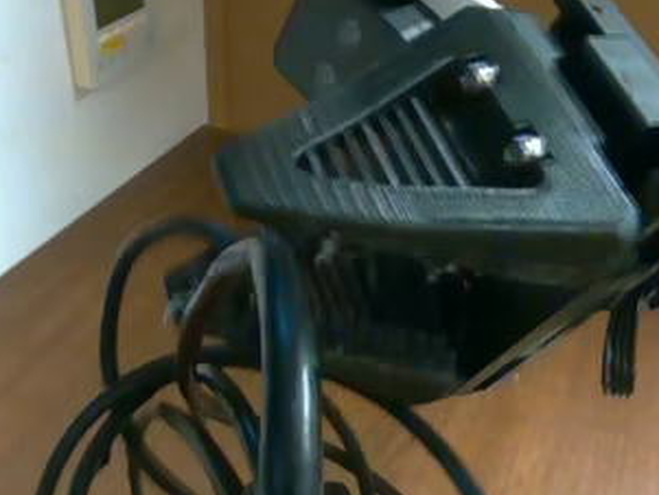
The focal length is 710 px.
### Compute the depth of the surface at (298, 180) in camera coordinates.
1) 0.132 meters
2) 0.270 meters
1) 0.132 meters

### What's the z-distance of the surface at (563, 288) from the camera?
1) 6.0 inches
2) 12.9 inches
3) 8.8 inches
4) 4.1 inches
1) 6.0 inches

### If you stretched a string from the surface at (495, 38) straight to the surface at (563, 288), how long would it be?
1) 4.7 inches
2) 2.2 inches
2) 2.2 inches

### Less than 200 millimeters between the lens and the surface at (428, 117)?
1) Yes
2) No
1) Yes

